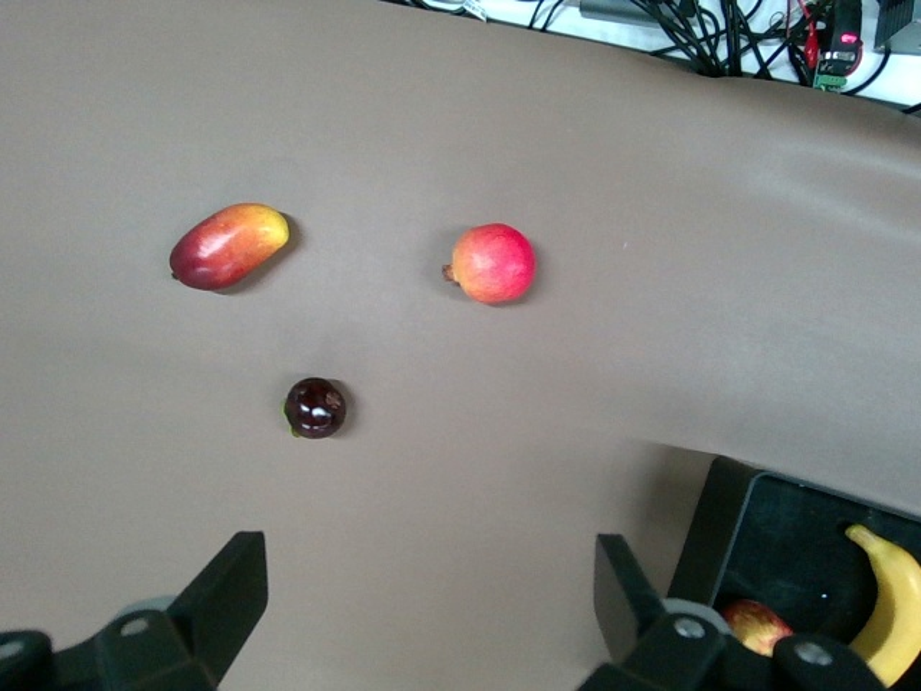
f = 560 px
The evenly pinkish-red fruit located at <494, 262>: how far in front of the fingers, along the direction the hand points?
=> Roughly 34.8 centimeters ahead of the tips.
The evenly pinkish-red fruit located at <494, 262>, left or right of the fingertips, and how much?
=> That's 3.6 centimeters to the right.
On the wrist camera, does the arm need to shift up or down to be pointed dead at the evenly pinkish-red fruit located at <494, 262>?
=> Should be up.
